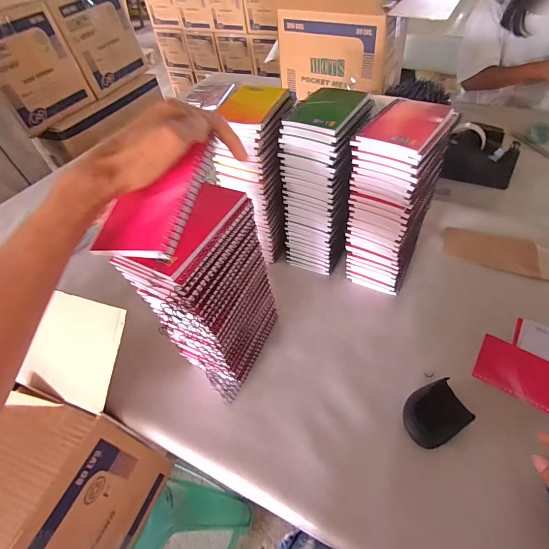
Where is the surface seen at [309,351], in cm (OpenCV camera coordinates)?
(5.6, 11.9, 52.6)

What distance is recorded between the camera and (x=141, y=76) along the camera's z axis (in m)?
1.19

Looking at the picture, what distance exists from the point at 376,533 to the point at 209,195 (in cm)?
41.1

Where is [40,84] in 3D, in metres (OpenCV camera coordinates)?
(-0.652, -0.534, 0.949)

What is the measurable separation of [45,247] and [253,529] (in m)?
1.07

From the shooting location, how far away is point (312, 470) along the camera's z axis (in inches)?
16.48

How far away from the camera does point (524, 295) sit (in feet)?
1.76

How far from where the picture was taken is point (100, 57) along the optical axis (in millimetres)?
1051

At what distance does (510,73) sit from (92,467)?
137.4 centimetres

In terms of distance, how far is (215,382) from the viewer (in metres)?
0.44

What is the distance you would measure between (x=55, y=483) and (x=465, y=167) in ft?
2.91

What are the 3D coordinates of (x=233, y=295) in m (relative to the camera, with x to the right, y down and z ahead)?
(-0.049, 0.025, 0.419)

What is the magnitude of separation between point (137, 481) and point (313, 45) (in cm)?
100.4

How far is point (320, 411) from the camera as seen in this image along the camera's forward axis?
0.46 m

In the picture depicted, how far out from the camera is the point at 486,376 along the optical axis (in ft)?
1.51

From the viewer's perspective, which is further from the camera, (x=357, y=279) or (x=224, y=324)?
(x=357, y=279)

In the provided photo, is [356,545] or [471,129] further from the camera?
[471,129]

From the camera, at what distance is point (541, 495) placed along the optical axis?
1.208 ft

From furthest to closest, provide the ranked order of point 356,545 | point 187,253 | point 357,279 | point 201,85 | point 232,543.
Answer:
point 201,85
point 232,543
point 357,279
point 356,545
point 187,253

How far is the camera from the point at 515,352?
468 millimetres

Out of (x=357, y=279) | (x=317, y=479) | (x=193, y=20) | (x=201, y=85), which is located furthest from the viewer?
(x=193, y=20)

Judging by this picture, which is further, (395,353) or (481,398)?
(395,353)

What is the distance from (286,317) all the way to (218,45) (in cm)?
209.2
